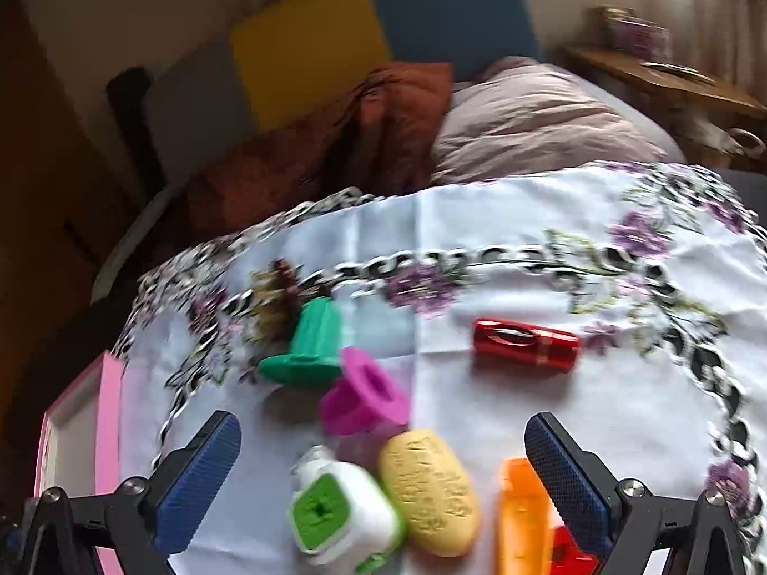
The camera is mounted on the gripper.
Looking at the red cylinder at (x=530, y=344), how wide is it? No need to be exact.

approx. 2 centimetres

